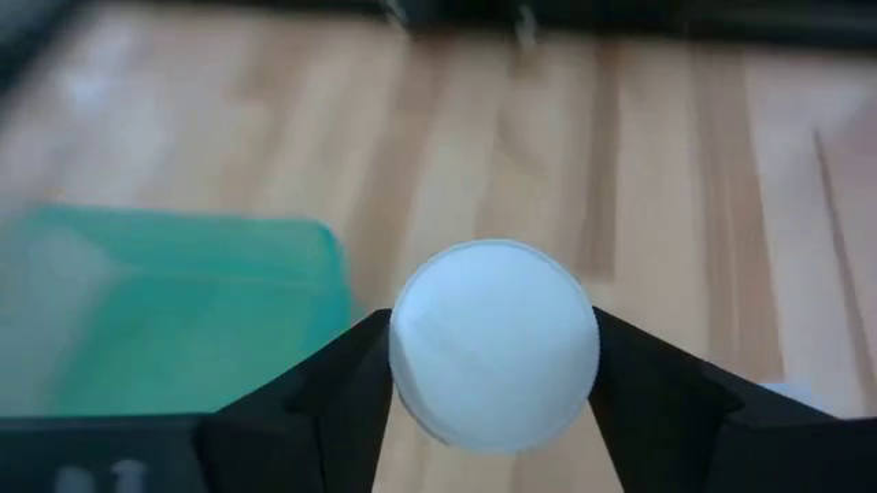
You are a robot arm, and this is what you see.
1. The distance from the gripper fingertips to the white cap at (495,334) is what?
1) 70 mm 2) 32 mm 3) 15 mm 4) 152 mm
3)
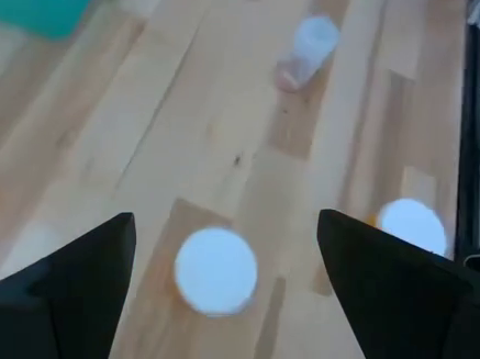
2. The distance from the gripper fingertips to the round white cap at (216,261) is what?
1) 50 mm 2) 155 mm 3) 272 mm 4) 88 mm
4)
